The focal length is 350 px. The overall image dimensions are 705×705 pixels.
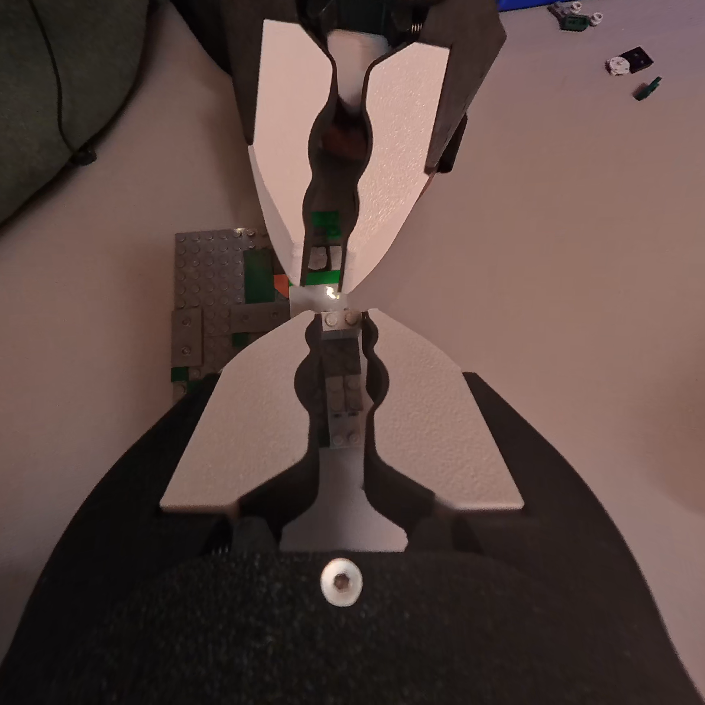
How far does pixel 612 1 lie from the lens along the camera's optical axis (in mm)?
262

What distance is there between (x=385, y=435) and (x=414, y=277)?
5.91 inches

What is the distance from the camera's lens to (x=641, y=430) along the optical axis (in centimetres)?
20.2

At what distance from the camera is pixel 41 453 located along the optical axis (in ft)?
0.584

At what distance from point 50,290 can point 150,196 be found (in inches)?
3.14

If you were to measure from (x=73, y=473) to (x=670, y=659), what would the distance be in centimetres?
22.6

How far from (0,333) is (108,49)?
178mm

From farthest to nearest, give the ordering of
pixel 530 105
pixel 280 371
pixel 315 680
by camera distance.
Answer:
pixel 530 105
pixel 280 371
pixel 315 680

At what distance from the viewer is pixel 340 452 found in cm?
18.8

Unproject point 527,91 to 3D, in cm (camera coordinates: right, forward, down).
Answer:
(12.2, 24.1, -18.4)

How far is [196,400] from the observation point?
86 mm

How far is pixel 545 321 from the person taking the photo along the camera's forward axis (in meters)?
0.210

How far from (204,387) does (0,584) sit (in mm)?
181

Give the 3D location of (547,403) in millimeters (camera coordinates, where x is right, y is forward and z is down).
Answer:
(109, 201, 28)

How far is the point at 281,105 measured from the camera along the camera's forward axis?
0.402ft

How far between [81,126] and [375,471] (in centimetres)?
26.8

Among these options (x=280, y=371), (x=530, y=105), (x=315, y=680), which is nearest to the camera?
(x=315, y=680)

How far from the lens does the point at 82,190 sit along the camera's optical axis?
0.676 feet

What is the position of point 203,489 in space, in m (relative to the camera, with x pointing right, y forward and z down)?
(-0.028, 0.066, 0.026)

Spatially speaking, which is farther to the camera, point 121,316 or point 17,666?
point 121,316

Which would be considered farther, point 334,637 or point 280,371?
point 280,371

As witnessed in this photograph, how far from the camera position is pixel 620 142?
23.8 centimetres

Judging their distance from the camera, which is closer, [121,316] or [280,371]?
[280,371]
